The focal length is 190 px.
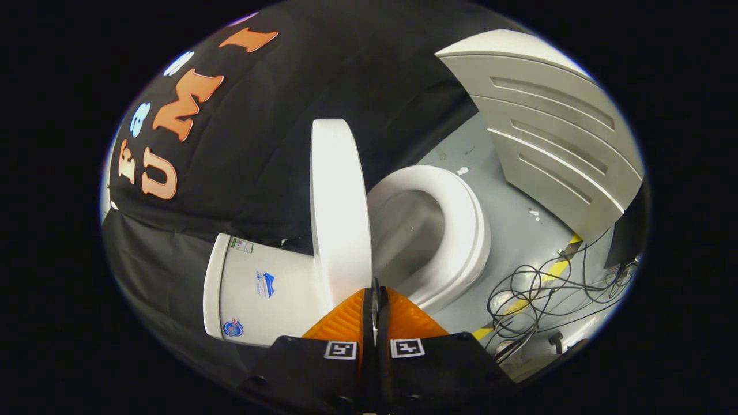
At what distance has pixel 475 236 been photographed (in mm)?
247

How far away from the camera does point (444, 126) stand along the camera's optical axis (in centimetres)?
87.0

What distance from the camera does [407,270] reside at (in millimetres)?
538

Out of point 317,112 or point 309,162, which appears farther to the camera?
point 309,162

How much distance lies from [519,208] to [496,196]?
11.0cm

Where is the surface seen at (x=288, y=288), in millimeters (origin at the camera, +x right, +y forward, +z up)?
(-225, 426, -221)

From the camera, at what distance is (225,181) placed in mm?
704

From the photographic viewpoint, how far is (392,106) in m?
0.743

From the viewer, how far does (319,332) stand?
7.8 centimetres

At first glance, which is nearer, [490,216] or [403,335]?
[403,335]

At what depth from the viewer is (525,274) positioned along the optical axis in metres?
0.441

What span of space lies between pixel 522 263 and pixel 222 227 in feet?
4.782

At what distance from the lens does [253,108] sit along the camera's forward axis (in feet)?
1.732

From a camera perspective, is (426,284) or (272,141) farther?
(272,141)

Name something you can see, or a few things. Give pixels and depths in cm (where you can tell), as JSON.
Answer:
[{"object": "pale grey ribbed panel", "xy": [553, 132]}, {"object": "grey floor", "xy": [519, 230], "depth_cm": 51.6}, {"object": "white tank", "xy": [262, 288], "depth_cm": 37.5}, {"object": "white toilet lid", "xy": [339, 202]}, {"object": "bowl", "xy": [412, 230], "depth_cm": 50.8}, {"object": "seat ring", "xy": [461, 225]}]

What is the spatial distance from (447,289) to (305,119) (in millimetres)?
827

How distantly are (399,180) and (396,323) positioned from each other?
1.235 ft

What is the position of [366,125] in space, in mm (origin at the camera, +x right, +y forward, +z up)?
(-33, 785, 478)
